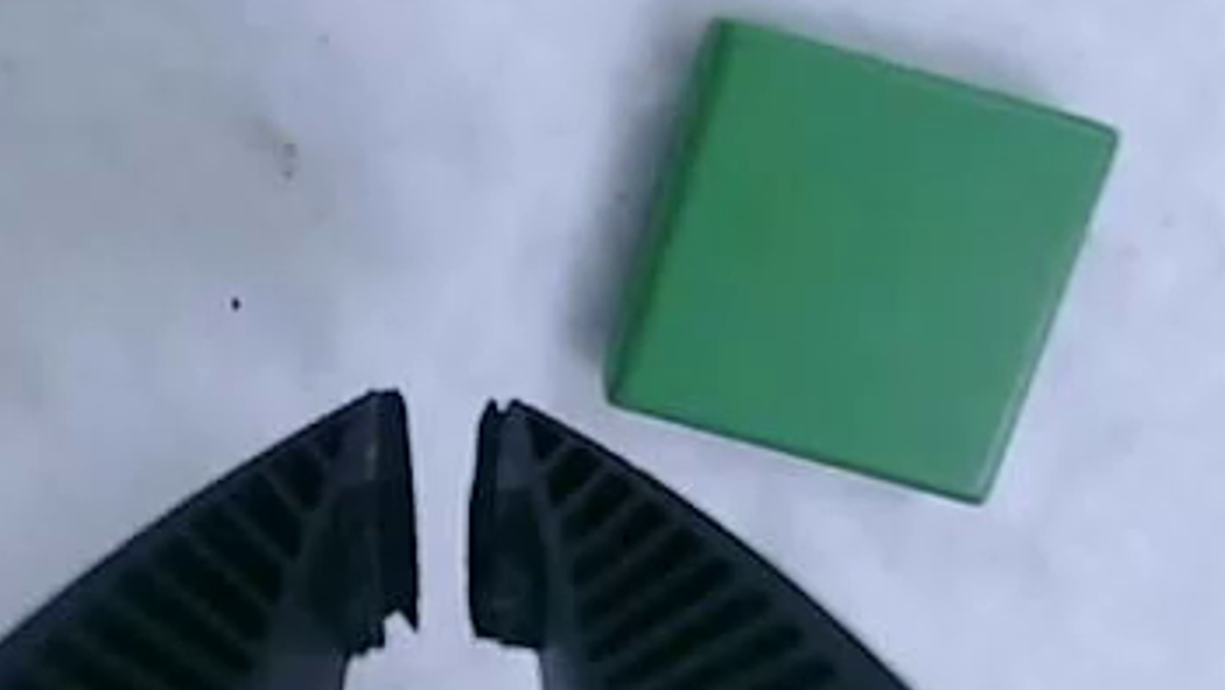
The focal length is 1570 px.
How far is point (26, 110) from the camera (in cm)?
14.4
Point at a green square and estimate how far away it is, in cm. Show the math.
Position in the image: (862, 253)
Edges: (650, 203), (1054, 318)
Apparent span = √((1054 - 650)² + (318 - 203)²) = 420 px
Real span ≈ 3.7 cm
Distance = focal length × real span / apparent span = 1570 × 3.7 / 420 = 13.8 cm
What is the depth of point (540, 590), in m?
0.113
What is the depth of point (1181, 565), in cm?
15.0
